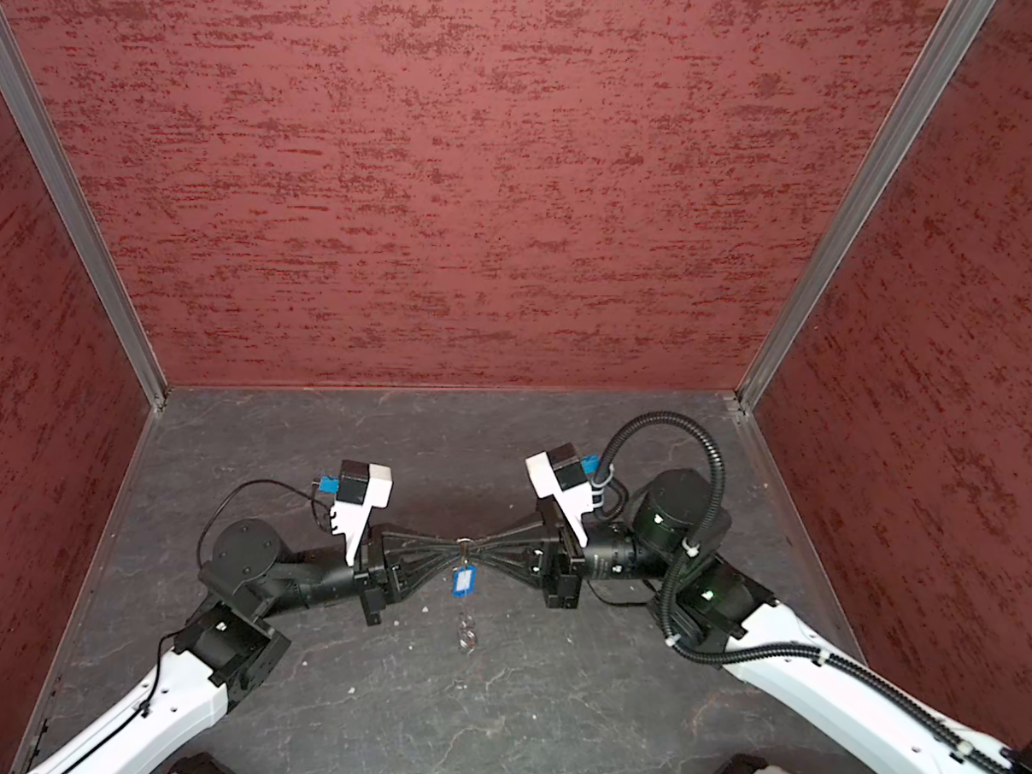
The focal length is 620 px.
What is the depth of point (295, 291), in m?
1.09
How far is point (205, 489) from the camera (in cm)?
109.0
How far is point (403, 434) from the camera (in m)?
1.18
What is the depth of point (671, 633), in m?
0.55
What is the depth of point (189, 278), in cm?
107.3
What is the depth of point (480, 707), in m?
0.85
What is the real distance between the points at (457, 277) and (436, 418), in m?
0.28
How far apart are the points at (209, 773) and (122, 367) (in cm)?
78.2
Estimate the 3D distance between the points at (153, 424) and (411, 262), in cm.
61.8
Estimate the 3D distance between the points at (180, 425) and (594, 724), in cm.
88.9
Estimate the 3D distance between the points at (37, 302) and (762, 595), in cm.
98.9
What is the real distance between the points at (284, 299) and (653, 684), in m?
0.86
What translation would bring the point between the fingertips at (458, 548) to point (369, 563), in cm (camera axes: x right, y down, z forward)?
-8.3, 0.5, -5.1
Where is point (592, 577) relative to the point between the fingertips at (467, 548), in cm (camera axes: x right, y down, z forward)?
11.9, 2.5, -1.5
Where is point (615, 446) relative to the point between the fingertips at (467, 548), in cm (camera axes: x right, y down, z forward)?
11.9, -10.0, -8.7
